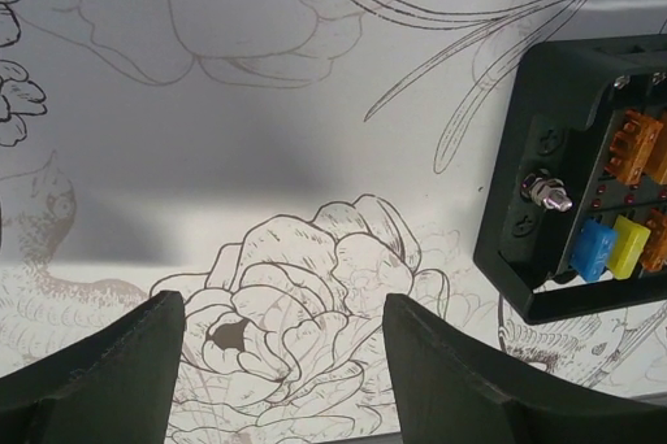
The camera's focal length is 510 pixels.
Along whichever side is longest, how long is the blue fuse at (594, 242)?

1.8 cm

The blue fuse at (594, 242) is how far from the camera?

15.7 cm

